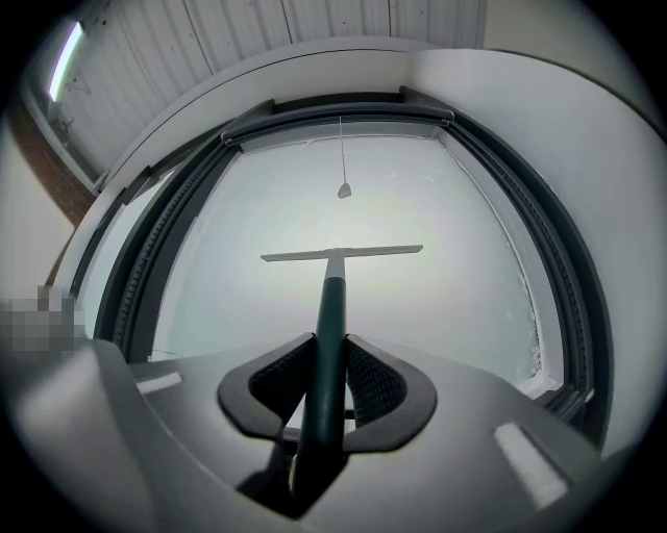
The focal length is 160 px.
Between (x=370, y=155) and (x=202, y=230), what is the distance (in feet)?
1.53

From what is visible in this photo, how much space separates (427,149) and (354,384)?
1.902ft

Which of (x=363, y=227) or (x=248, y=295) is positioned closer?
(x=248, y=295)

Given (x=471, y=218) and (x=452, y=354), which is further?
(x=471, y=218)

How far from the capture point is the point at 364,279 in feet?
0.71

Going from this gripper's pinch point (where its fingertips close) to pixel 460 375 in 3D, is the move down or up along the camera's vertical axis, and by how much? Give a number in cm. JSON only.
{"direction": "down", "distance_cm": 9.0}

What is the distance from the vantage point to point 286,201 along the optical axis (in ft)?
1.02

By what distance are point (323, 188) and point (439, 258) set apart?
26.1cm

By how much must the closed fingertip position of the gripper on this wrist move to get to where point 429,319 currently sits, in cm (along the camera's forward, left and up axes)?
(7.6, -13.1, -2.0)

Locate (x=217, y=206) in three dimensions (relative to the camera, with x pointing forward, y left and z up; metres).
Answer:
(0.341, 0.310, 0.149)

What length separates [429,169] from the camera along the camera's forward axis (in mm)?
326

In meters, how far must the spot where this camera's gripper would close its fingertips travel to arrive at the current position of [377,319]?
0.11

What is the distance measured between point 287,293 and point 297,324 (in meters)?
0.05

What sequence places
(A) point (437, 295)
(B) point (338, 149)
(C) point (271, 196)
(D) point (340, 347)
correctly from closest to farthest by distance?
(D) point (340, 347)
(A) point (437, 295)
(C) point (271, 196)
(B) point (338, 149)

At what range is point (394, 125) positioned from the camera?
1.272 feet

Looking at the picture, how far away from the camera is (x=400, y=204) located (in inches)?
10.87

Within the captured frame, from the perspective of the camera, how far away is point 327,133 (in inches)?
16.87

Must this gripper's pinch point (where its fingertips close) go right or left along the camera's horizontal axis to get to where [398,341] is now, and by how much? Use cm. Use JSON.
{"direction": "right", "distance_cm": 8.5}

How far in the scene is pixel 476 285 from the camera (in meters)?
0.19

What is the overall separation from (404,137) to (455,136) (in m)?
0.16

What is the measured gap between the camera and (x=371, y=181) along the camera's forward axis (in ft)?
1.03

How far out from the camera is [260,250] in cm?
25.9

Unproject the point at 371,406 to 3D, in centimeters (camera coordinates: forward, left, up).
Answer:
(6.7, -1.9, -7.8)

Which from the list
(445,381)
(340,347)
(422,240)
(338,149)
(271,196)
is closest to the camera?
(340,347)

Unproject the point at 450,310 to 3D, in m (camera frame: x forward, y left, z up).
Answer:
(0.183, -0.158, -0.065)

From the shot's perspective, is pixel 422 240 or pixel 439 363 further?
pixel 422 240

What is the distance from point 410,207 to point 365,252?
5.32 inches
